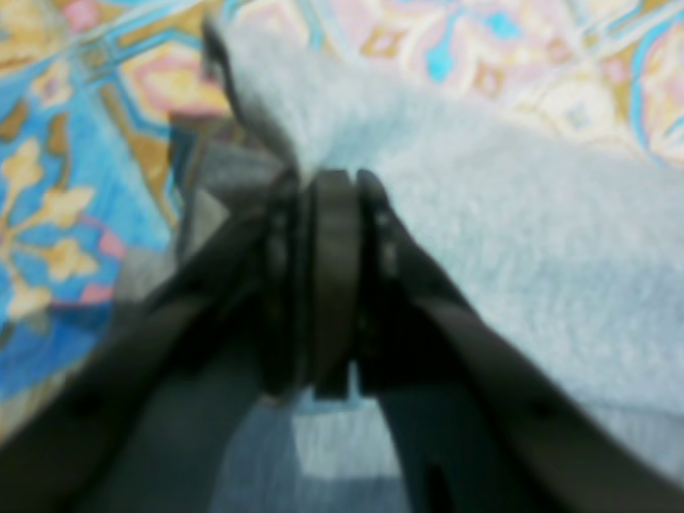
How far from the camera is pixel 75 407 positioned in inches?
2.45

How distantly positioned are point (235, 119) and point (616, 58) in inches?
5.96

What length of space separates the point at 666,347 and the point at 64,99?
0.702 feet

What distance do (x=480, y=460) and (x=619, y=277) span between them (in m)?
0.136

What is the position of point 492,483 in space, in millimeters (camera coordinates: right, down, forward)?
(18, 26, 63)

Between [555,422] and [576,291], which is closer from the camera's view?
[555,422]

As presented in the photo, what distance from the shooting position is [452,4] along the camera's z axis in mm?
194

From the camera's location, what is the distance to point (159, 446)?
0.220 feet

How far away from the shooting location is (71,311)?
159 mm

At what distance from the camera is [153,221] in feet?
0.543

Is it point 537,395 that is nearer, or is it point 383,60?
point 537,395

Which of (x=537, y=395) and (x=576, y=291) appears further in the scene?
(x=576, y=291)

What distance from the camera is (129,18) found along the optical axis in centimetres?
16.8

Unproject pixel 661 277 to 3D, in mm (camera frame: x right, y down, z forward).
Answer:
(105, 7, 179)

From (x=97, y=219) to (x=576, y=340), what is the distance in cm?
15.9

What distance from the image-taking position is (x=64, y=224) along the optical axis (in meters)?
0.160

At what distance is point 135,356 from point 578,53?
20.2 centimetres

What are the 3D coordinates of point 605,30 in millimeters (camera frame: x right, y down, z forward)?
(103, -89, 208)

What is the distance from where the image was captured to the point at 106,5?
0.548 feet

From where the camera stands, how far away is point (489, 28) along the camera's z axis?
7.74 inches

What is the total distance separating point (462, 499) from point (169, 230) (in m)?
0.125
